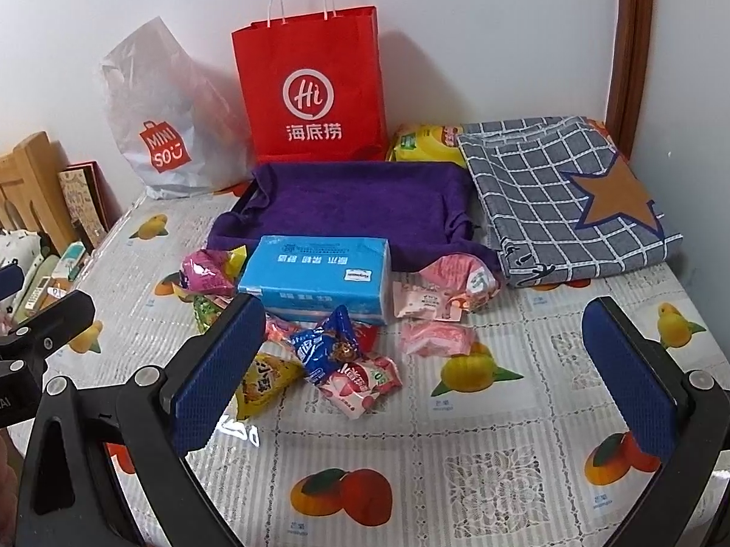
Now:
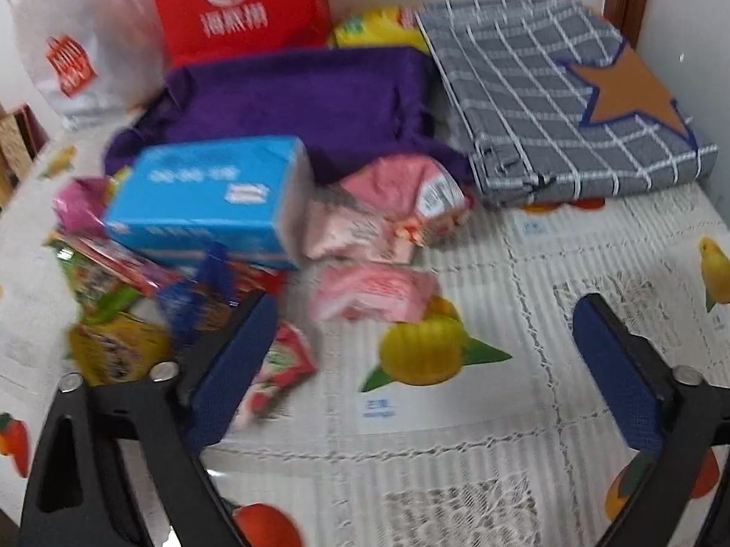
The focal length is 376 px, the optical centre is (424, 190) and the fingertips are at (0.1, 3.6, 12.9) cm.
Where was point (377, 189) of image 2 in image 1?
[441, 275]
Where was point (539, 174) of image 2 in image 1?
[544, 265]
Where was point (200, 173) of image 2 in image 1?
[318, 258]
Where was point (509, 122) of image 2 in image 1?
[525, 228]
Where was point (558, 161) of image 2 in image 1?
[557, 255]
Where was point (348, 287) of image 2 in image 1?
[423, 335]
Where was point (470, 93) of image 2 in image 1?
[498, 208]
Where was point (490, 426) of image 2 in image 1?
[509, 416]
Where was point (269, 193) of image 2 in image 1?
[371, 275]
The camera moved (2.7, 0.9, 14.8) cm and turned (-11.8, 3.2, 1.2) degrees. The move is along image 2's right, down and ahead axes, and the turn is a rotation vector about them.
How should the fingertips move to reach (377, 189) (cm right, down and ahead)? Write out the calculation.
Match in image 1: (441, 275)
Lens distortion: small
With the camera's turn undone = (441, 275) rotated by (11.8, -3.2, -1.2) degrees = (421, 196)
Parallax in x = 421 - 377 = 44 px
Pixels from centre = 421 - 424 = -3 px
Depth = (focal length × move right - pixels from centre × move ahead) / parallax = (376 × 2.7 - (-3) × 14.8) / 44 = (1015.2 - (-44.4)) / 44 = 1059.6 / 44 = 24.1 cm
Right of the camera = (x - centre x) × depth / focal length = (377 - 424) × 24.1 / 376 = -3.0 cm
Down from the camera = (y - centre y) × depth / focal length = (189 - 190) × 24.1 / 376 = -0.1 cm
From the fingertips = (right, down, depth) - fingertips = (-3.0, -0.1, 24.1) - (0.1, 3.6, 12.9) = (-3.1, -3.7, 11.2) cm
Between the fingers? no
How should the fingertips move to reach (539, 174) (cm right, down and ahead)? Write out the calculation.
Match in image 1: (544, 265)
Lens distortion: too large to triangulate
Estimated depth ≈ 26.7 cm
Right of the camera ≈ 8.5 cm
Down from the camera ≈ -1.1 cm
From the fingertips = (right, down, depth) - fingertips = (8.5, -1.1, 26.7) - (0.1, 3.6, 12.9) = (8.4, -4.7, 13.8) cm
Between the fingers? no
